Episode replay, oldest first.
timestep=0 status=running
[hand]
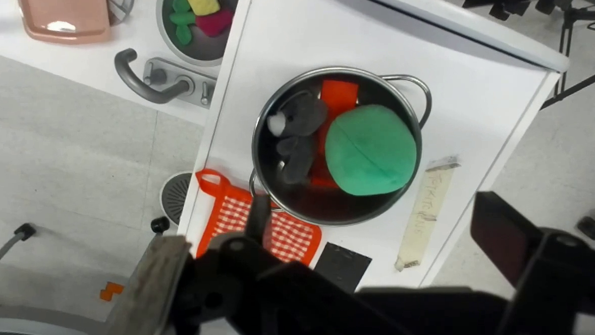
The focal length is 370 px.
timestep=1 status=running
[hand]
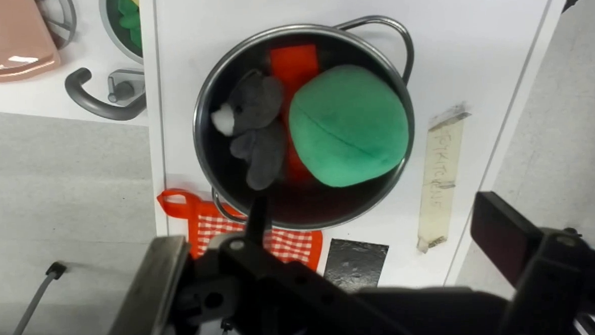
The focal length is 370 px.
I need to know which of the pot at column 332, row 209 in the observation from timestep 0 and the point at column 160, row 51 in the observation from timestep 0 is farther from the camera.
the point at column 160, row 51 in the observation from timestep 0
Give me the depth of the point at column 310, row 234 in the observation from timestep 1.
roughly 29 centimeters
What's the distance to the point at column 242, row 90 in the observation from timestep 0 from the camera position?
roughly 31 centimeters
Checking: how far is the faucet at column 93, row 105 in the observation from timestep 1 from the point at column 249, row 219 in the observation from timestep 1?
roughly 43 centimeters
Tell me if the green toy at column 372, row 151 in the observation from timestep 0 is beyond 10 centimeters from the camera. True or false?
true
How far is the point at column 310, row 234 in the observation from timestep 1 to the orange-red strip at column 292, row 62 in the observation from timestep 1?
roughly 13 centimeters
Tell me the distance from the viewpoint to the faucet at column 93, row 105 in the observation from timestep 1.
roughly 48 centimeters
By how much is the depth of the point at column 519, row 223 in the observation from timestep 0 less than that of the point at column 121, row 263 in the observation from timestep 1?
128 centimeters
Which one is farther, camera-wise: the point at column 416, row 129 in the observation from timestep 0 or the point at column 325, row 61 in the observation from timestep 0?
the point at column 325, row 61 in the observation from timestep 0
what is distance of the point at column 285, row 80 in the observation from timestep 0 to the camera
roughly 30 centimeters
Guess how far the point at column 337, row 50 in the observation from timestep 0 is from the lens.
roughly 29 centimeters
